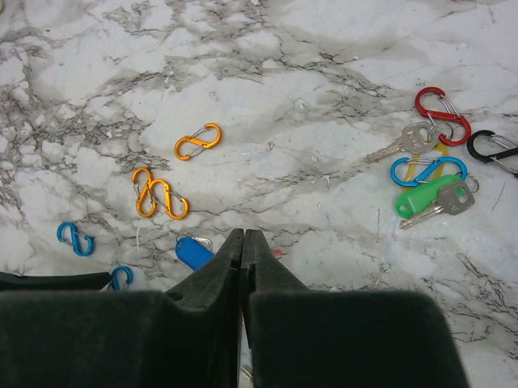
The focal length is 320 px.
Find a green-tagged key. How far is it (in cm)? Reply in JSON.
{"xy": [414, 201], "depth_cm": 23.3}
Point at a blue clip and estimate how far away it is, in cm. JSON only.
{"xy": [74, 230], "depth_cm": 33.7}
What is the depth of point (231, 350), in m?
0.067
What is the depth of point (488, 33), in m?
0.240
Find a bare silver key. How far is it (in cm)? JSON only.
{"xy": [448, 204], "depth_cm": 22.8}
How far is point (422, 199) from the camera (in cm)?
23.1
